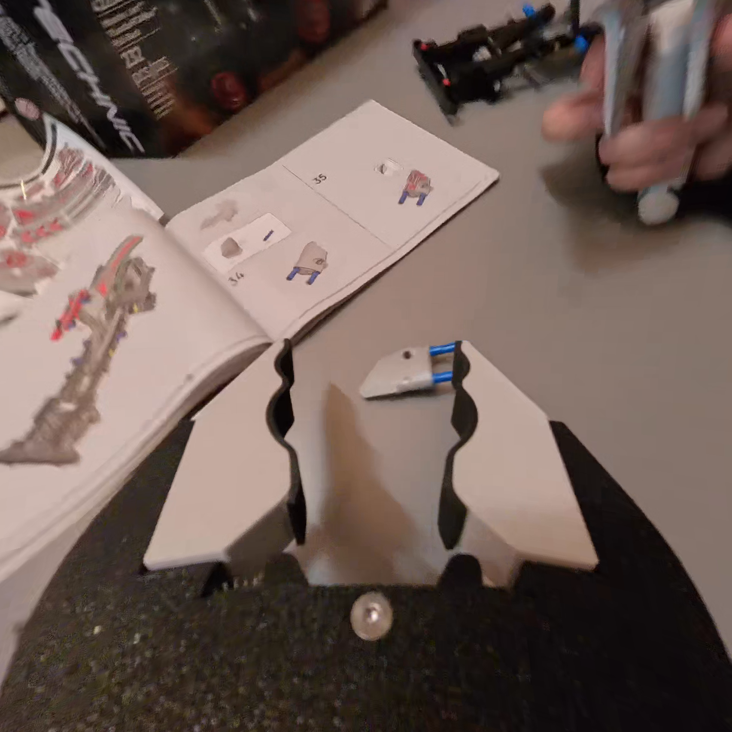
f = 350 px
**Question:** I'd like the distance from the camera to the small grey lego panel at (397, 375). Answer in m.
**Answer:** 0.176 m

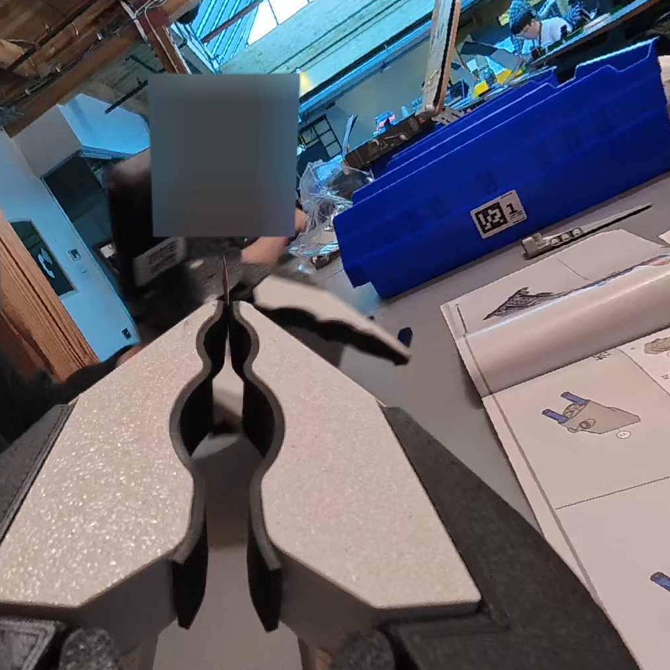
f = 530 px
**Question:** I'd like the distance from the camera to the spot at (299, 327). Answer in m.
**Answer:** 0.317 m

